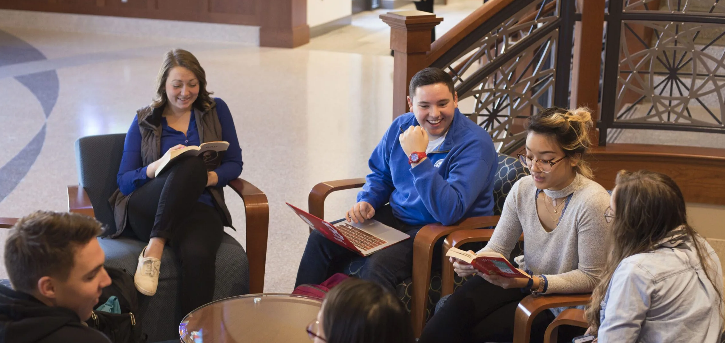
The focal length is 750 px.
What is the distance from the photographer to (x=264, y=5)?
9991 millimetres

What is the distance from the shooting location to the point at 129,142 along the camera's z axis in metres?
3.03

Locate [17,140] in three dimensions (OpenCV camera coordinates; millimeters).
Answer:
(-2693, -242, 5774)

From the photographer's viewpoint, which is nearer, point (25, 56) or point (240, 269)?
point (240, 269)

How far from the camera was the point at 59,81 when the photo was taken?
7.83 meters

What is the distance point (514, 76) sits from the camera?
610cm

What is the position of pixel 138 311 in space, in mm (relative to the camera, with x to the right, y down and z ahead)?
(-792, 494, 2623)

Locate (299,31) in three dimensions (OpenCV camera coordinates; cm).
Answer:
(-86, -190, 1013)

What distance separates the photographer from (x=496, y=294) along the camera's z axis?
7.86ft

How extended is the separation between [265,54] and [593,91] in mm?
6268

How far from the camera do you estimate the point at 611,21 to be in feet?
12.6

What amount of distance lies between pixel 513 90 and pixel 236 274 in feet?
5.76

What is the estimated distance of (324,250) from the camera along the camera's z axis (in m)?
2.86

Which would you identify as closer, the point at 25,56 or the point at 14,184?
the point at 14,184

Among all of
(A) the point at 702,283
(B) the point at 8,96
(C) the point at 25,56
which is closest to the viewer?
(A) the point at 702,283

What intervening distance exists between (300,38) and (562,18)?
6698mm

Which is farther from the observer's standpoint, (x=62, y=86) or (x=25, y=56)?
(x=25, y=56)

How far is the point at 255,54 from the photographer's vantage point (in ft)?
31.4

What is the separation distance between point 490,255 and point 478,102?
5.05 feet

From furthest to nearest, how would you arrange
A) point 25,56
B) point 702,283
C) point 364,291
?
1. point 25,56
2. point 702,283
3. point 364,291

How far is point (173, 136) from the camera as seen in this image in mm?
3099

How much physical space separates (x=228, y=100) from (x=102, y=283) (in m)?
5.67

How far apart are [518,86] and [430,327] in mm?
1835
